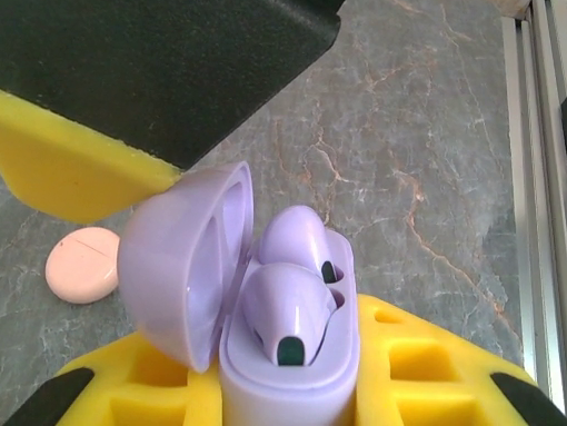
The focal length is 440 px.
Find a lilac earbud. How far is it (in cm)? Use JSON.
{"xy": [287, 304], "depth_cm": 5.9}
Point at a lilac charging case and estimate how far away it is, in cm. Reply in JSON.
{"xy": [189, 259], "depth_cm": 5.7}
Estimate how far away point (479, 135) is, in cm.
39.5
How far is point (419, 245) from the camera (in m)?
0.32
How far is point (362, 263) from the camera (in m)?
0.31
